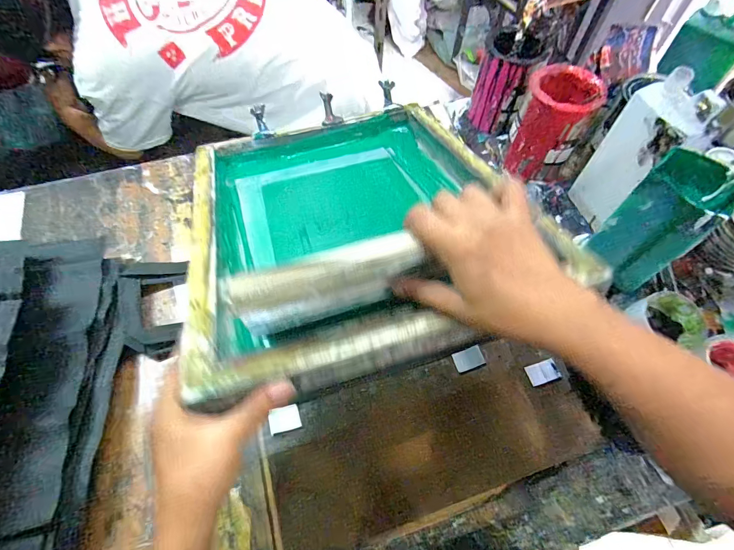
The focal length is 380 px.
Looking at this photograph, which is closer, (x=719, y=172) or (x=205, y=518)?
(x=205, y=518)

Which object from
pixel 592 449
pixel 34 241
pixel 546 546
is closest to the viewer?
pixel 546 546

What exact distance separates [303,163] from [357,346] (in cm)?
44.4

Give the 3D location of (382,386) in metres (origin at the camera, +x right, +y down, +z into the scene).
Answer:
(0.021, 0.148, 0.495)

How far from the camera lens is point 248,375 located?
1.029 ft

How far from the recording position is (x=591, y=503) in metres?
0.430

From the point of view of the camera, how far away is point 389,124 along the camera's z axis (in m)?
0.684

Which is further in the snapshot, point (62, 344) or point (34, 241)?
point (34, 241)

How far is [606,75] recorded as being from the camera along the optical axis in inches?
23.32

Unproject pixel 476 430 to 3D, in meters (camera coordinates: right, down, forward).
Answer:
(0.141, 0.200, 0.477)

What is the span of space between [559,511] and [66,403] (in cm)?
58.1

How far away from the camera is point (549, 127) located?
22.36 inches

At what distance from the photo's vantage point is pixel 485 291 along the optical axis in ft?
0.904

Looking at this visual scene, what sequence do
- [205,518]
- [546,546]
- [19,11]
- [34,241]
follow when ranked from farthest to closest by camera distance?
1. [19,11]
2. [34,241]
3. [546,546]
4. [205,518]

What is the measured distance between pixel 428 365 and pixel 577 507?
233 millimetres

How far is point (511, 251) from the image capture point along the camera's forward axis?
276 millimetres

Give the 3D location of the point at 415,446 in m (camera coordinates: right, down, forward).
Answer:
(0.061, 0.217, 0.470)

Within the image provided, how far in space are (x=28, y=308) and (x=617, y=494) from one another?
29.25 inches

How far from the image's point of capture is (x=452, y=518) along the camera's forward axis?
42.9 centimetres

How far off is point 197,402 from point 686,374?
1.177 ft

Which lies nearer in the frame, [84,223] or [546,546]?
[546,546]

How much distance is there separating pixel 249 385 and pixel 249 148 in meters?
0.480

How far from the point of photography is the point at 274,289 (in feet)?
0.932
